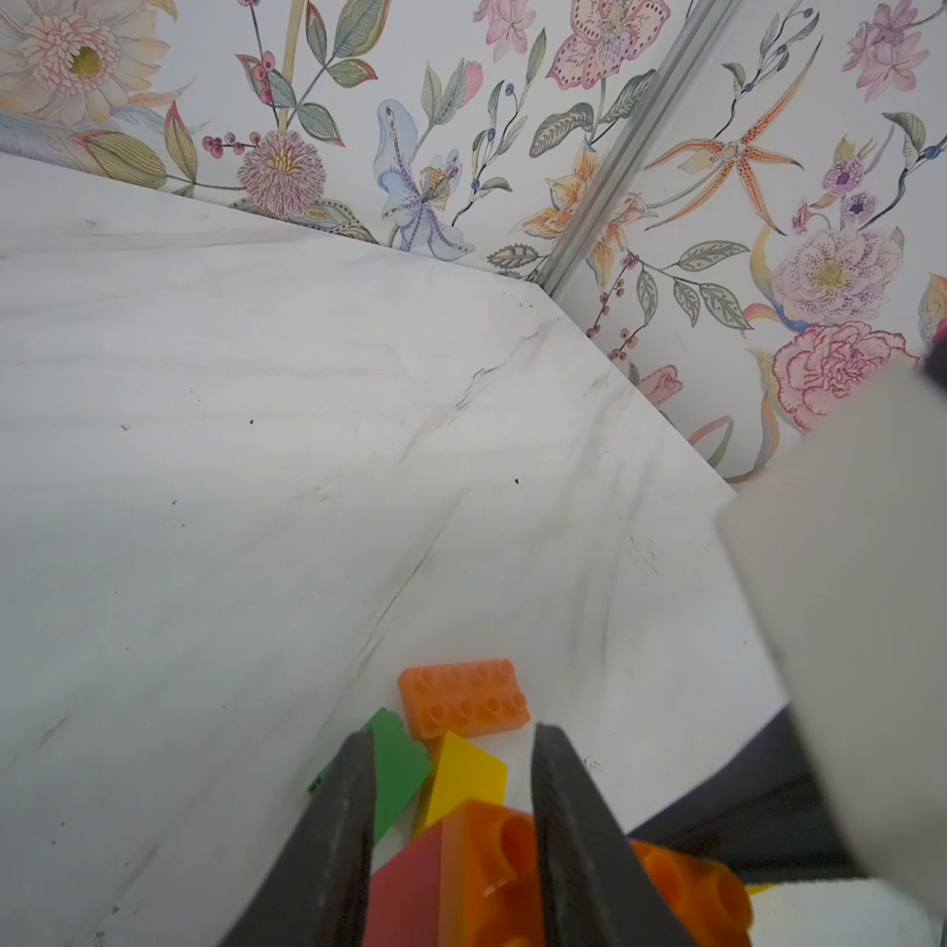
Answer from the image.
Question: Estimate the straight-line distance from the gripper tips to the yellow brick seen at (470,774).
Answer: 5.9 inches

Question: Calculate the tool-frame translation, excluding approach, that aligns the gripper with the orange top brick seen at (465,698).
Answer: 0.2 inches right, 4.7 inches down

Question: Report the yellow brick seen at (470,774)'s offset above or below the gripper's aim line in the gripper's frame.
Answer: 4.9 inches down

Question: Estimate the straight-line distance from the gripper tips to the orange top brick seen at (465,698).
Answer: 6.5 inches

